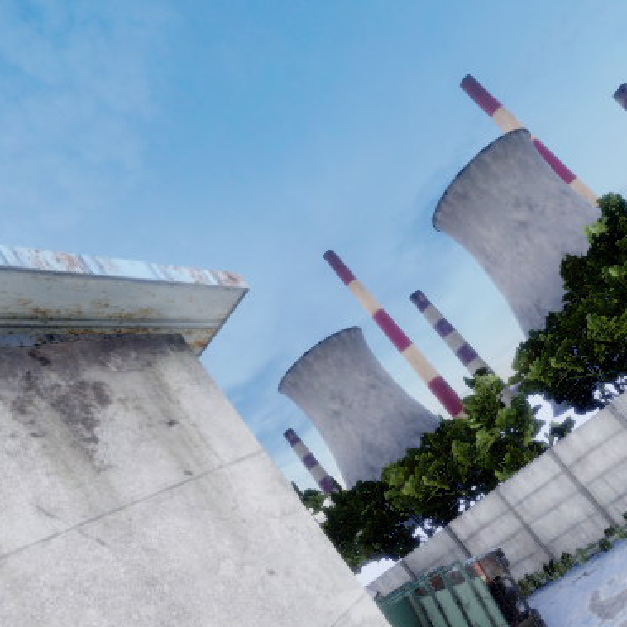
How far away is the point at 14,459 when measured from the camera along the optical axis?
3.20 metres

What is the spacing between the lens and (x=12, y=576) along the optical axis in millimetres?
2738

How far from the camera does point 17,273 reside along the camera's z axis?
11.5ft

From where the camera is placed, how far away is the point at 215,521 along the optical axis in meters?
3.60

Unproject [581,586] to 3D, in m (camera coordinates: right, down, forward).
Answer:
(8.63, 8.80, 15.20)

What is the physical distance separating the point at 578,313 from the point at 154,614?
24198 mm

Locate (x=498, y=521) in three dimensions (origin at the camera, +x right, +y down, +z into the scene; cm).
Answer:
(747, 840, 1971)

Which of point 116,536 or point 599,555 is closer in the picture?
point 116,536

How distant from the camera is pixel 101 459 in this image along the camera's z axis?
11.5 feet

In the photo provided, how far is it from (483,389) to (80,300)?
65.2 ft

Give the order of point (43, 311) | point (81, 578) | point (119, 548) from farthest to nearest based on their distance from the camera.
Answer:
point (43, 311), point (119, 548), point (81, 578)

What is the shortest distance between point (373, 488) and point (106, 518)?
29.7 metres

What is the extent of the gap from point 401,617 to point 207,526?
18.2 meters

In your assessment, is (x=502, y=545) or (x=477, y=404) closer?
(x=502, y=545)

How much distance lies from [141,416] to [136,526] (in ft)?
2.85

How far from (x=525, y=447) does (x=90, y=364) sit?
68.9ft

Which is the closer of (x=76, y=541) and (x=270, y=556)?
(x=76, y=541)

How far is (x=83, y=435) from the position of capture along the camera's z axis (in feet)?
11.7

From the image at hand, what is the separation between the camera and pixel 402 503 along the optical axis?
2515 cm

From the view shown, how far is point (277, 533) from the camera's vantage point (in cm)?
380

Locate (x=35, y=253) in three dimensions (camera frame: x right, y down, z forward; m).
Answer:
(-1.69, -0.34, 3.64)

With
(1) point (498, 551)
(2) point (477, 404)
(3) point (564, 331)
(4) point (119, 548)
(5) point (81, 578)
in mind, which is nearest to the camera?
(5) point (81, 578)

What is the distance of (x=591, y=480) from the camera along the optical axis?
1760 centimetres
